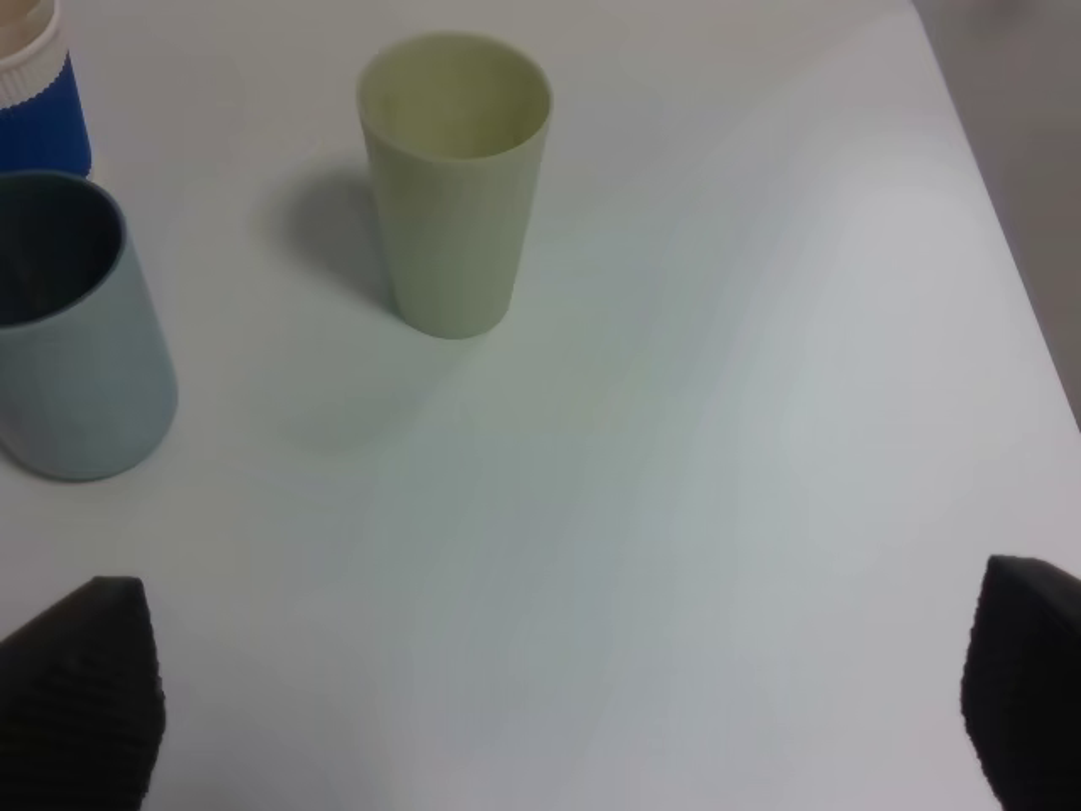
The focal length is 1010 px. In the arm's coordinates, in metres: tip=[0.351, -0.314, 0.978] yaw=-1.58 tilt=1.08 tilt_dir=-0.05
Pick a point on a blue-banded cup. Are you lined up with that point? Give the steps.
Blue-banded cup: at (32, 93)
Going straight down, the gripper lands: below the picture
Error right in the picture ≈ -0.197 m
Error up in the picture ≈ 0.312 m
Picture right, in the arm's axes = (cos(yaw), sin(yaw)) = (cos(-1.58), sin(-1.58)) = (-0.009, -1.000)
Picture up, in the arm's axes = (-sin(yaw), cos(yaw)) = (1.000, -0.009)
Move = error right × picture right + error up × picture up = -0.197 × (-0.009, -1.000) + 0.312 × (1.000, -0.009) = (0.314, 0.194) m
New position = tip + move = (0.351, -0.314) + (0.314, 0.194) = (0.665, -0.120) m
Length of the move = √(0.314² + 0.194²) = 0.369 m
Lined up (within 0.02 m)? 0.369 ≥ 0.02, so no
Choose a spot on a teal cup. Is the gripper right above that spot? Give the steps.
Teal cup: at (66, 338)
Going straight down, the gripper lands: below the picture
Error right in the picture ≈ -0.141 m
Error up in the picture ≈ 0.169 m
Picture right, in the arm's axes = (cos(yaw), sin(yaw)) = (cos(-1.58), sin(-1.58)) = (-0.009, -1.000)
Picture up, in the arm's axes = (-sin(yaw), cos(yaw)) = (1.000, -0.009)
Move = error right × picture right + error up × picture up = -0.141 × (-0.009, -1.000) + 0.169 × (1.000, -0.009) = (0.170, 0.139) m
New position = tip + move = (0.351, -0.314) + (0.170, 0.139) = (0.521, -0.175) m
Length of the move = √(0.170² + 0.139²) = 0.220 m
Lined up (within 0.02 m)? 0.220 ≥ 0.02, so no
